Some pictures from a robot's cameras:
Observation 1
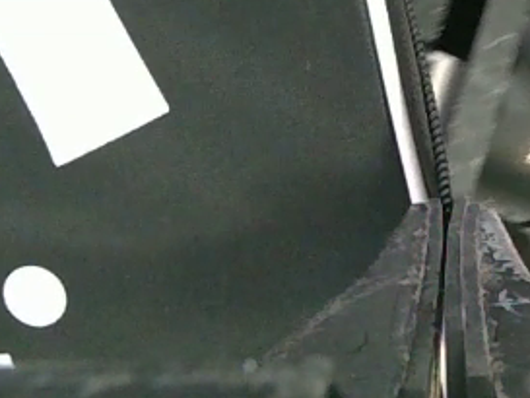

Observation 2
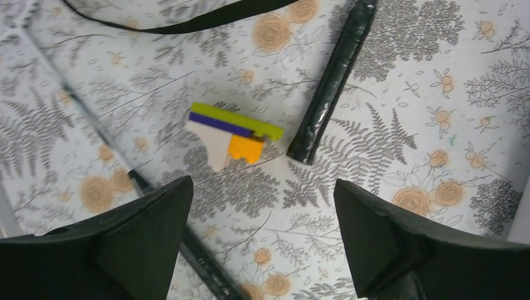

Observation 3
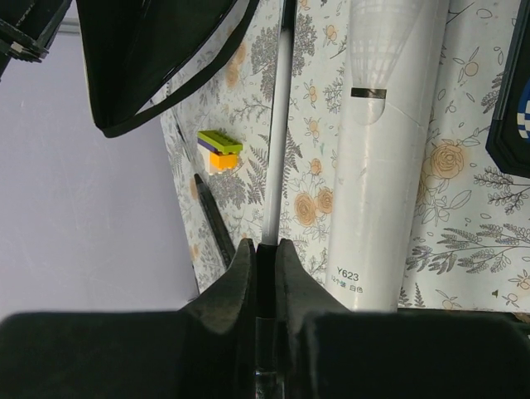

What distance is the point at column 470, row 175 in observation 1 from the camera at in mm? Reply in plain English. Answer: The point at column 470, row 175 in observation 1 lies at roughly 191 mm from the camera.
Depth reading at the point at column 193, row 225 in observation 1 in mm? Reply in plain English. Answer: Measured from the camera, the point at column 193, row 225 in observation 1 is 178 mm away.
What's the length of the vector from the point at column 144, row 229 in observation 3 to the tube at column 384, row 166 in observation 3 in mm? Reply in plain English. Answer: The direct distance between the point at column 144, row 229 in observation 3 and the tube at column 384, row 166 in observation 3 works out to 750 mm.
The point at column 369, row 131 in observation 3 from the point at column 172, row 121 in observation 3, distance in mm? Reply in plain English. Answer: A straight line from the point at column 369, row 131 in observation 3 to the point at column 172, row 121 in observation 3 would be 615 mm long.
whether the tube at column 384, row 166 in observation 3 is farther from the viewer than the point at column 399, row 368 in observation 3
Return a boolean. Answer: True
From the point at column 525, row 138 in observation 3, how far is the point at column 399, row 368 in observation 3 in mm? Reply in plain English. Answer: Measured point to point, the point at column 525, row 138 in observation 3 and the point at column 399, row 368 in observation 3 are 185 mm apart.
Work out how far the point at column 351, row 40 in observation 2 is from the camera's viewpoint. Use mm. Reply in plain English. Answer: The photo places the point at column 351, row 40 in observation 2 at a depth of 251 mm.
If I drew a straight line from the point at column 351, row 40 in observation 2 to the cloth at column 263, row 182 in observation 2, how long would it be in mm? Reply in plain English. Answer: In the real scene, the point at column 351, row 40 in observation 2 and the cloth at column 263, row 182 in observation 2 are separated by 170 mm, point to point.
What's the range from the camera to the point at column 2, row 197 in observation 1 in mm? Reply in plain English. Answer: From where the picture was taken, the point at column 2, row 197 in observation 1 is about 192 mm away.
